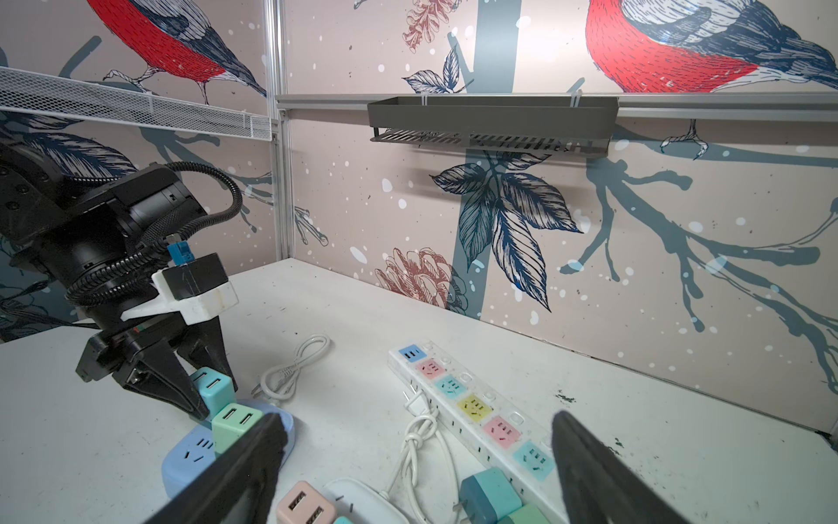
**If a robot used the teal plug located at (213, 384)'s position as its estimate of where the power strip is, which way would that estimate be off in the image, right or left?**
left

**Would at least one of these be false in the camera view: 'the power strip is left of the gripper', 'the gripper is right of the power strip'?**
yes

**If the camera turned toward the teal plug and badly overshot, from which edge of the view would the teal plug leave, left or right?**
right

